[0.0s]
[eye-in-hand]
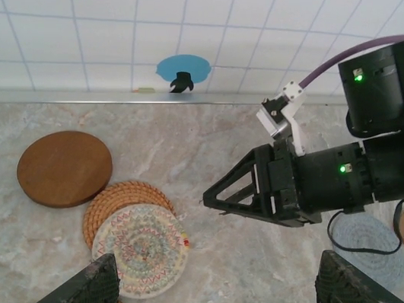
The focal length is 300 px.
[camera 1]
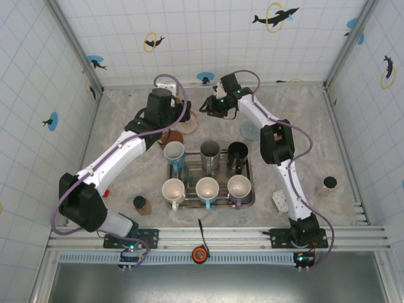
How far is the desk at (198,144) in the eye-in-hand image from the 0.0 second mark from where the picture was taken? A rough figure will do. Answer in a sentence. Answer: The camera depth at the desk at (198,144) in the eye-in-hand image from the 0.0 second mark is 45 cm.
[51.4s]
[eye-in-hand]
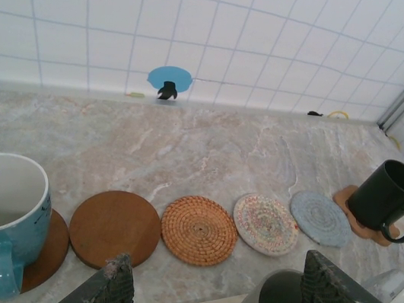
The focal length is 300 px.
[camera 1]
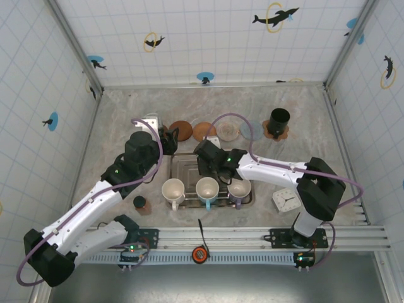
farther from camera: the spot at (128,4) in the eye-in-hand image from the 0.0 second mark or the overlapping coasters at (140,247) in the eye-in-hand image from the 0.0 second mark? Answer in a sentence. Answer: Between the spot at (128,4) in the eye-in-hand image from the 0.0 second mark and the overlapping coasters at (140,247) in the eye-in-hand image from the 0.0 second mark, the object deeper in the scene is the spot at (128,4) in the eye-in-hand image from the 0.0 second mark.
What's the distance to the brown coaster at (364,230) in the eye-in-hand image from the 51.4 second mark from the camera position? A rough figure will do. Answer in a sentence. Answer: The range from the camera to the brown coaster at (364,230) in the eye-in-hand image from the 51.4 second mark is 49 cm.
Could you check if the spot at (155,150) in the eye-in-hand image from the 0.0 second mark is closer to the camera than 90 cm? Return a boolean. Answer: True
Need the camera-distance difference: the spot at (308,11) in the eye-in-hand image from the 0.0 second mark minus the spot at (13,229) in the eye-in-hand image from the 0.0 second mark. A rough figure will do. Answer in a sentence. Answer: Measured from the camera, the spot at (308,11) in the eye-in-hand image from the 0.0 second mark sits behind the spot at (13,229) in the eye-in-hand image from the 0.0 second mark by 12 cm.
